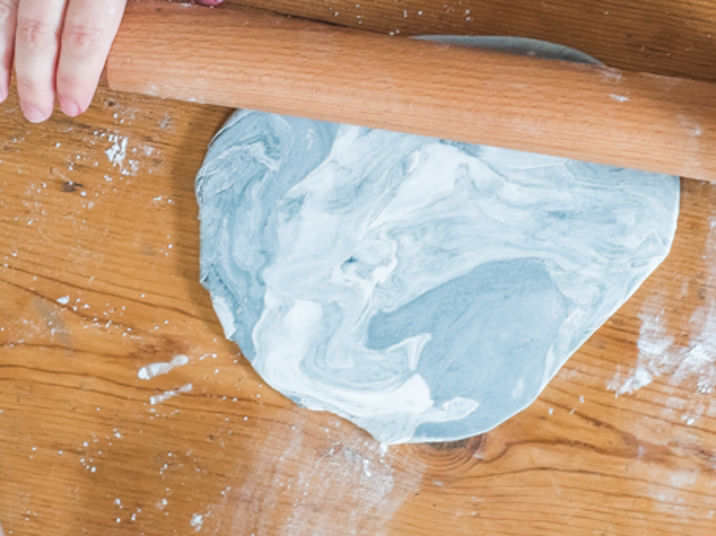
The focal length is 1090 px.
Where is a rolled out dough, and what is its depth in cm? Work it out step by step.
Position in the image: (417, 266)
Edges: (200, 261), (649, 271)
Apparent size = √((649 - 200)² + (271 - 261)²) = 449 px
True size ≈ 18.3 cm
Distance from the camera = focal length × true size / apparent size = 1090 × 18.3 / 449 = 44.4 cm
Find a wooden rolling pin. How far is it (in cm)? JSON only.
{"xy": [444, 93], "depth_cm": 40.2}
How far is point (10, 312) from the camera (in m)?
0.454
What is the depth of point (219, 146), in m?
0.445
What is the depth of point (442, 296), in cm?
44.6
